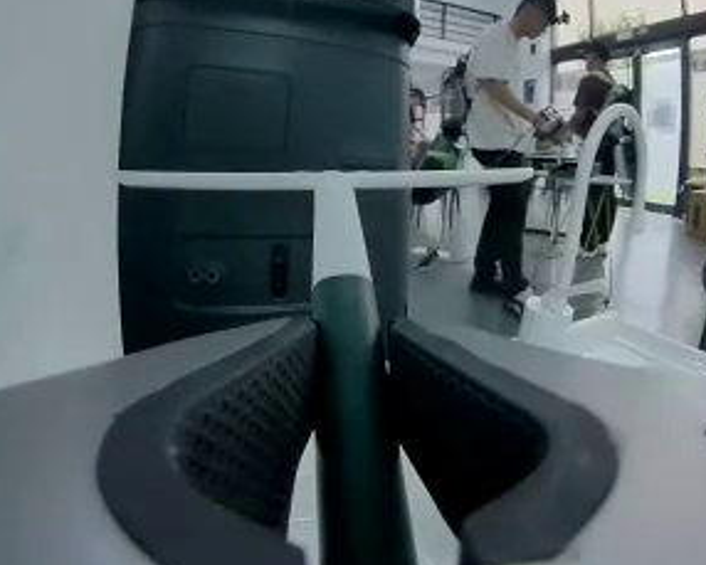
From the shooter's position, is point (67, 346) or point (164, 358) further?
point (67, 346)

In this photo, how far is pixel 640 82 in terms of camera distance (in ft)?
13.90

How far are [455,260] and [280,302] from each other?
211.5 centimetres

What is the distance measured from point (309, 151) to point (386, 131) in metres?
0.15

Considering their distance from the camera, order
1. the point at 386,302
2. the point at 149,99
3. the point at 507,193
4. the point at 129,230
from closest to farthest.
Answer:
the point at 149,99 → the point at 129,230 → the point at 386,302 → the point at 507,193

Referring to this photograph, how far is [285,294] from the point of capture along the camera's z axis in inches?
24.27

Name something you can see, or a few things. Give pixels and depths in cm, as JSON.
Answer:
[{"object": "squeegee", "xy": [346, 477], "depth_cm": 10.8}]

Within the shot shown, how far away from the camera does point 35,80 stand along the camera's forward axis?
5.95 inches

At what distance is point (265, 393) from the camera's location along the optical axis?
0.10 m

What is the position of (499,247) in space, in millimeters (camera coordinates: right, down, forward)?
(747, -147, 1867)

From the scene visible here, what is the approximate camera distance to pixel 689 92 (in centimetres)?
361.3

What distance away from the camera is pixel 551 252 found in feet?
9.18

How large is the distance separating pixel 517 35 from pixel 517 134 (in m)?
0.50

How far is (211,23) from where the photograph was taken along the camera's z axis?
42.1cm

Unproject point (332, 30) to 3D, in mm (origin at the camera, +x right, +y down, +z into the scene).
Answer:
(-34, -387, 487)

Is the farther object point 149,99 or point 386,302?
point 386,302

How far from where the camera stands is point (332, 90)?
0.52 metres

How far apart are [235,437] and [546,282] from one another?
96.66 inches
